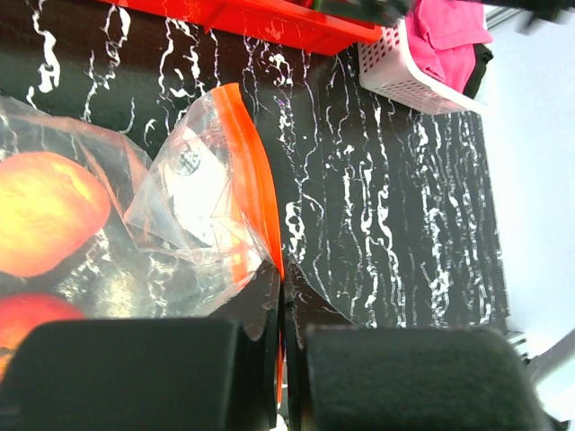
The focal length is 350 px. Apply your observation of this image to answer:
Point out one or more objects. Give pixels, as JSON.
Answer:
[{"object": "zip-top bag", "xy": [203, 206]}]

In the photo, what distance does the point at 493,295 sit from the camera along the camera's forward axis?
701 millimetres

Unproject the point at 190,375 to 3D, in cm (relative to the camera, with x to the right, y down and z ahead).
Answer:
(-0.9, 1.4, 3.1)

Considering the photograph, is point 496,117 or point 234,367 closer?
point 234,367

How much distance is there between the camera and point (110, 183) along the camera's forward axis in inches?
11.00

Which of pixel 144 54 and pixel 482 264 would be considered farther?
pixel 482 264

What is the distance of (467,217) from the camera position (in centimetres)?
68.0

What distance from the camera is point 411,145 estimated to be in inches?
23.34

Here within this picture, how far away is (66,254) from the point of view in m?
0.24

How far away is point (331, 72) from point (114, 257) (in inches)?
15.00

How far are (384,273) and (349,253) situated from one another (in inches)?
2.98

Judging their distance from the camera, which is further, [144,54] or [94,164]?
[144,54]

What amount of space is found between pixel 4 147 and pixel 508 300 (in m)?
0.88

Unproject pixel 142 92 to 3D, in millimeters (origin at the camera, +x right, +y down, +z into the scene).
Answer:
(-136, -117, 324)

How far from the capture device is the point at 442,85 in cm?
46.6

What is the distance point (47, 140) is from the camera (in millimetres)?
265

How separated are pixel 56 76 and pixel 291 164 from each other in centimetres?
24.4

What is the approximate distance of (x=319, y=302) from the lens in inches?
3.76
